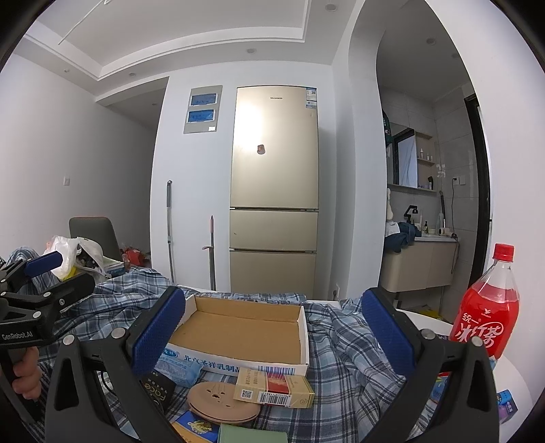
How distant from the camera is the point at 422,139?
5.167ft

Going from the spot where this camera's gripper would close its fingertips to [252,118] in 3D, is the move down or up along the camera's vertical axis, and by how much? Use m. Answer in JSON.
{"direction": "up", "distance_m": 0.713}

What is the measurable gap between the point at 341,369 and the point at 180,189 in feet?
6.004

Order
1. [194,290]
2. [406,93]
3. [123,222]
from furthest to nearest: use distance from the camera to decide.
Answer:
[123,222], [406,93], [194,290]

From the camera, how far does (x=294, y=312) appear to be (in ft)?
1.299

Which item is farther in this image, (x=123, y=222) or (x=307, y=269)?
(x=123, y=222)

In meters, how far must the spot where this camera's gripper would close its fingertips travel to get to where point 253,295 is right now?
0.437

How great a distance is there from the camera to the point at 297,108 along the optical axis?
1154 mm

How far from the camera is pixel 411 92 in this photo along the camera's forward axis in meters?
1.497

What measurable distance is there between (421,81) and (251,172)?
6.297 ft

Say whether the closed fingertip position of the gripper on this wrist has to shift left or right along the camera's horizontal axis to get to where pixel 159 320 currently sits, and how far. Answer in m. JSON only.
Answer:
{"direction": "left", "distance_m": 0.051}

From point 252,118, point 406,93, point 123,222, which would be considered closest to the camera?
point 252,118

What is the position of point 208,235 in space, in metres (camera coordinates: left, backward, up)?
(0.545, -1.751, -0.067)

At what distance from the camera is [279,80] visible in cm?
161.2

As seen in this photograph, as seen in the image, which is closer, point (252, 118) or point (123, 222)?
point (252, 118)

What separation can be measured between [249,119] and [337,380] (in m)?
1.312

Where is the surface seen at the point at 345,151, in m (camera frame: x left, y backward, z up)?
(-0.558, -1.443, 0.577)

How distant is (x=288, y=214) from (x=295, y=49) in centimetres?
157.6

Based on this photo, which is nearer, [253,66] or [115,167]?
[253,66]

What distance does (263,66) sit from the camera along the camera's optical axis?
159.9 centimetres

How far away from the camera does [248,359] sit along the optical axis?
28.1cm

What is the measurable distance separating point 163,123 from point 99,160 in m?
1.329

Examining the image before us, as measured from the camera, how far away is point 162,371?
0.200 metres

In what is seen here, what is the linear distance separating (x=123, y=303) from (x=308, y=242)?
3.390ft

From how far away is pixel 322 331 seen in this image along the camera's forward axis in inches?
14.06

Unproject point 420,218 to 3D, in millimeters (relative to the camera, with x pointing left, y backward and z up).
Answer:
(-1392, -1597, 83)

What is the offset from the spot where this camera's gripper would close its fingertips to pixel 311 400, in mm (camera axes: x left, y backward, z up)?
(-43, -42, -156)
